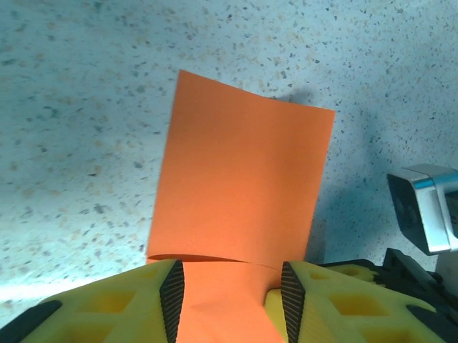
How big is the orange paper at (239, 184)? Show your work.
True size ≈ 9.7 cm
Opposite edges: (225, 259), (256, 95)
Apparent size = √((256 - 225)² + (259 - 95)²) = 167 px
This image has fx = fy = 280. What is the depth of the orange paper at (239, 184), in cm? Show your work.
Depth = focal length · true size / apparent size = 280 · 9.7 / 167 = 16.3 cm
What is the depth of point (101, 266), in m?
0.13
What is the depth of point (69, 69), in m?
0.11
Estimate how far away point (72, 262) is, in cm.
12.6
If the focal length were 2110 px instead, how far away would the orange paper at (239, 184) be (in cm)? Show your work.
Depth = focal length · true size / apparent size = 2110 · 9.7 / 167 = 122.6 cm
